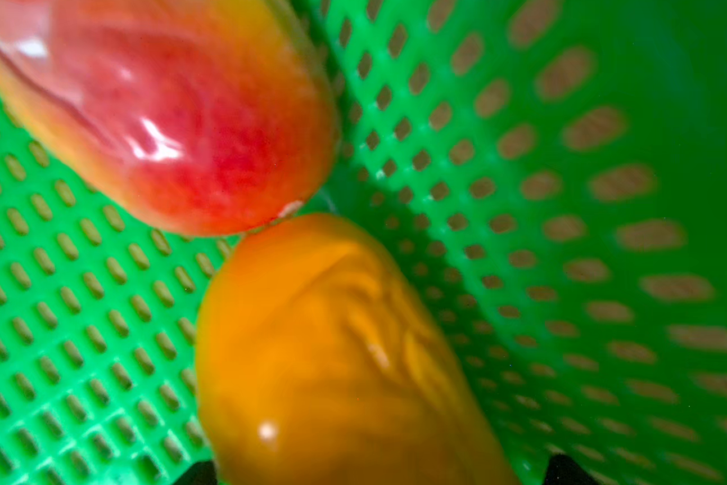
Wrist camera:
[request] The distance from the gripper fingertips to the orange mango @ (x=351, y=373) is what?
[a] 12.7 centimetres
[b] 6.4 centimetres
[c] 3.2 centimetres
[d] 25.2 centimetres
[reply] [c]
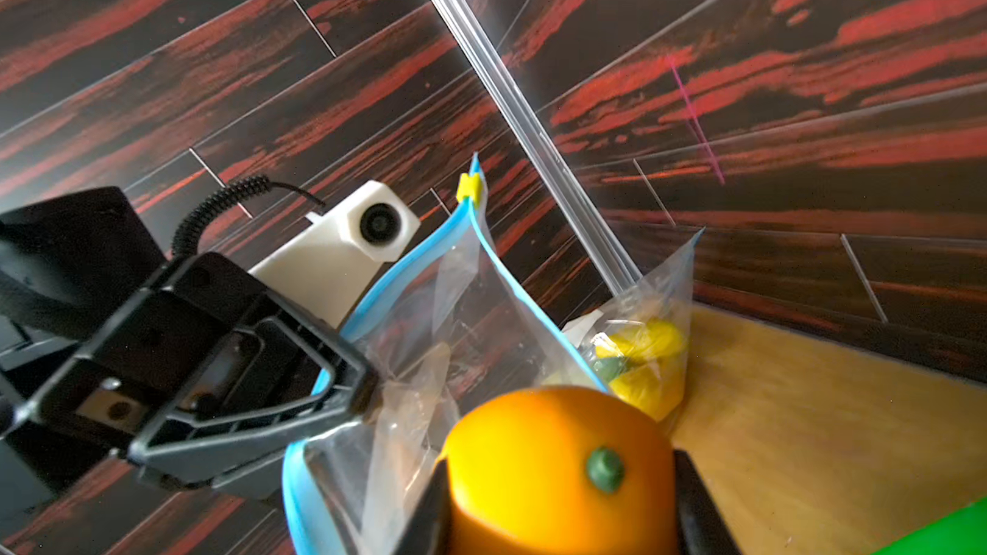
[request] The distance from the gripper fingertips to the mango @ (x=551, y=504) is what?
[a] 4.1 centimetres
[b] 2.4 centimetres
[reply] [b]
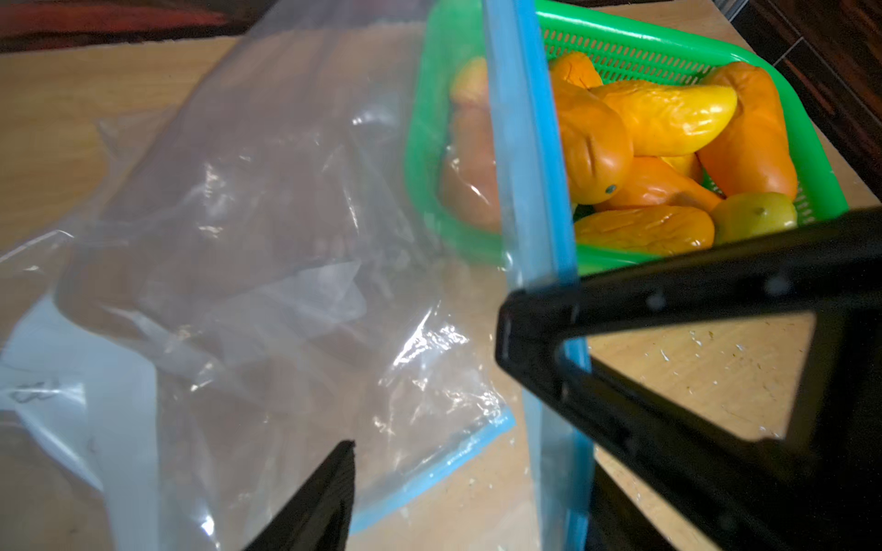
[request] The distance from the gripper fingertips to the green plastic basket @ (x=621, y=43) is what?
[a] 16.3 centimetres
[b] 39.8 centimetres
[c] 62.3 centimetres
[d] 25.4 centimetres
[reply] [b]
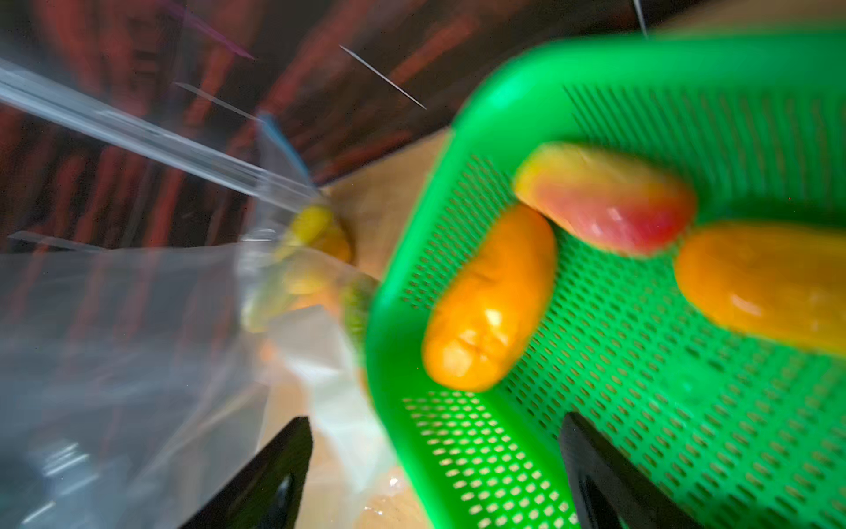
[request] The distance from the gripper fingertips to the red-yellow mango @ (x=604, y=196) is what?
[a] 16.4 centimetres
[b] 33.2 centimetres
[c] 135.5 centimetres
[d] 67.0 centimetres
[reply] [a]
